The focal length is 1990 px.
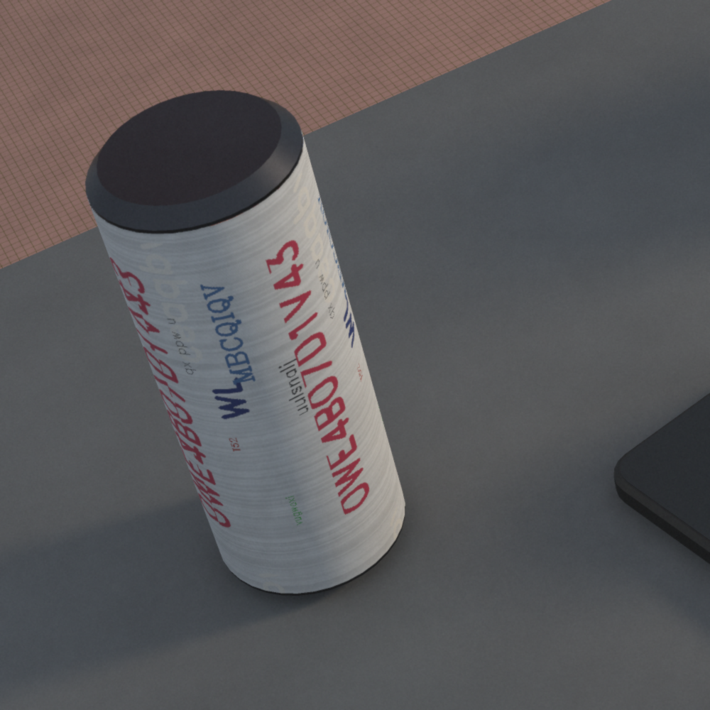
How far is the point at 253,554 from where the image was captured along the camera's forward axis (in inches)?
20.72

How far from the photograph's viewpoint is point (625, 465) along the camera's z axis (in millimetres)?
538

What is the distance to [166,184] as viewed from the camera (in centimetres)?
45.9

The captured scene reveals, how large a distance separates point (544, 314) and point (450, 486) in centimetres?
7.4

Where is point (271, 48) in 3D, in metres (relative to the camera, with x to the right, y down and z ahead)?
(-0.105, -0.386, 2.516)

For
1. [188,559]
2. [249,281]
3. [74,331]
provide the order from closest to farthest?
[249,281] < [188,559] < [74,331]

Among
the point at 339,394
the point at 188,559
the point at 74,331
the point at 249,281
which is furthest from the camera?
the point at 74,331

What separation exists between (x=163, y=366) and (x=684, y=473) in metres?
0.144

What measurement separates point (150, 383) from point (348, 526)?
0.121m

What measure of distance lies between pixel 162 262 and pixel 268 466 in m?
0.068

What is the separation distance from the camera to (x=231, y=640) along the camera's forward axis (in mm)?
532

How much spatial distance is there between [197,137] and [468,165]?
0.694ft

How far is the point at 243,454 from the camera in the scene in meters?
0.499

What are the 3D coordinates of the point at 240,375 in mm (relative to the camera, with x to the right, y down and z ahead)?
(-28, 5, 481)

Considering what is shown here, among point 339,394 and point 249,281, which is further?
point 339,394

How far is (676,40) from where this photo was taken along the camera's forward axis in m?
0.697

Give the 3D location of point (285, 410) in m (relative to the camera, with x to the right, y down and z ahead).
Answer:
(-0.017, 0.014, 0.491)

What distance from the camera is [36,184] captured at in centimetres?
239.8

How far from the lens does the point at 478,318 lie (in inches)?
23.97

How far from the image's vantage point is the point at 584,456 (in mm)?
555

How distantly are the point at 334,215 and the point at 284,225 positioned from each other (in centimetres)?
20.2

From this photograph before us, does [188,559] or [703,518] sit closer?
[703,518]
